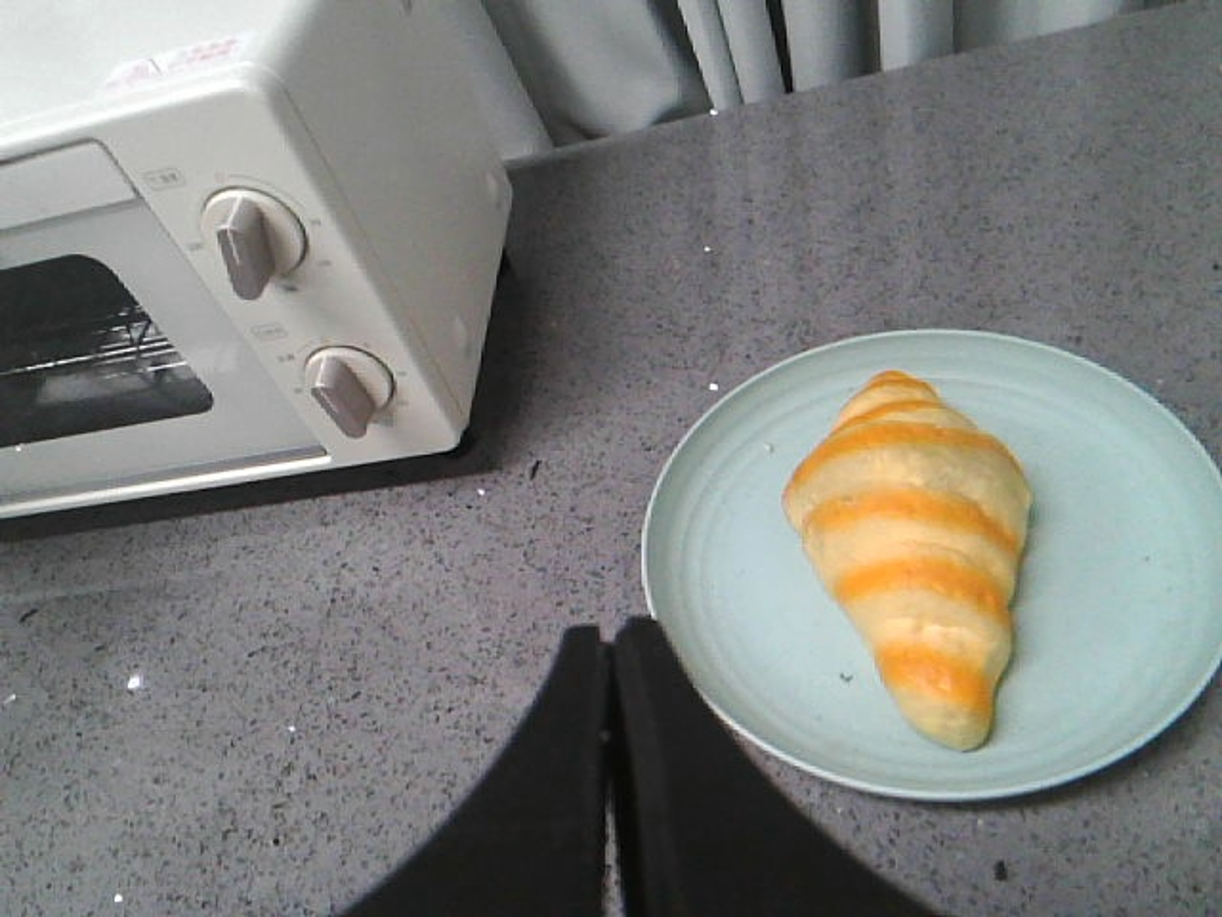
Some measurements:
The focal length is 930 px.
Determine the physical width of the bread.
approx. 7.9 cm
From the image, estimate how long the bread really is.
approx. 11.4 cm
distance from camera to the pale green plate?
approx. 35.3 cm
If I'm looking through this camera, how far away is the bread?
approx. 30.9 cm
